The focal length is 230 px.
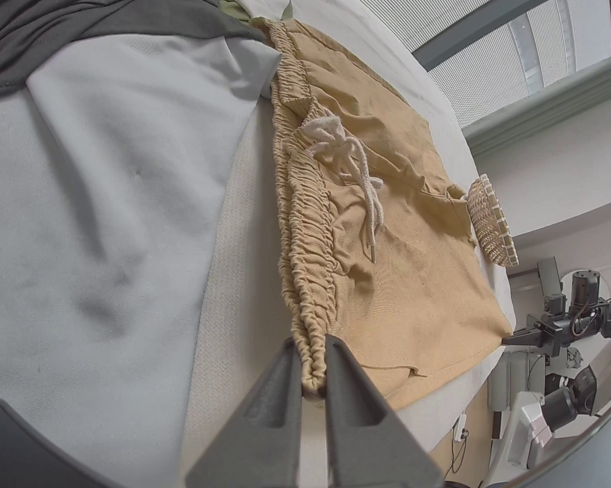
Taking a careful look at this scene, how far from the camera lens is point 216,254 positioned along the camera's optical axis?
0.13m

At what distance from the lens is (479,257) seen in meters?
0.48

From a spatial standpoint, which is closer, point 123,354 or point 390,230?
point 123,354

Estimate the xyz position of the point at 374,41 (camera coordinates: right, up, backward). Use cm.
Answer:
(18.7, 53.4, -45.7)

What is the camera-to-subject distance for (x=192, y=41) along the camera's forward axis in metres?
0.11

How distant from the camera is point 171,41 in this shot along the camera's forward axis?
100mm

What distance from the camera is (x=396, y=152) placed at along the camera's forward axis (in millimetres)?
240

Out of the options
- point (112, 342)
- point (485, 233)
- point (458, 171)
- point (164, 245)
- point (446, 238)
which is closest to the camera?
point (112, 342)

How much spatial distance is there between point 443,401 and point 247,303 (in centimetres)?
32.1

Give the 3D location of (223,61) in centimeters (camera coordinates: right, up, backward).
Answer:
(-6.2, 13.4, -13.3)

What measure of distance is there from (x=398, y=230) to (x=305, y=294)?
0.18 m

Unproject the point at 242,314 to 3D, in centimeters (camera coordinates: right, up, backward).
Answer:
(-3.6, -4.1, -12.8)

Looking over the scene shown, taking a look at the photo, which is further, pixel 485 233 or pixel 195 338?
pixel 485 233

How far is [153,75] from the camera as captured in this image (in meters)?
0.09

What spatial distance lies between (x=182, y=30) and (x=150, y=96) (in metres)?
0.07

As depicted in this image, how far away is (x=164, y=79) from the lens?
9.8 centimetres

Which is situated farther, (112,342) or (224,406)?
(224,406)

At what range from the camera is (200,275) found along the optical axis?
11.2 cm

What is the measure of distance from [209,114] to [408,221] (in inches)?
9.53

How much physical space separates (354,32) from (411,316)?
553 millimetres

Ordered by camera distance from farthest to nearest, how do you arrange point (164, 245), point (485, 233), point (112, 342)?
point (485, 233) > point (164, 245) > point (112, 342)

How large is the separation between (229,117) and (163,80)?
0.05 m

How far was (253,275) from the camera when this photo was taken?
138 millimetres
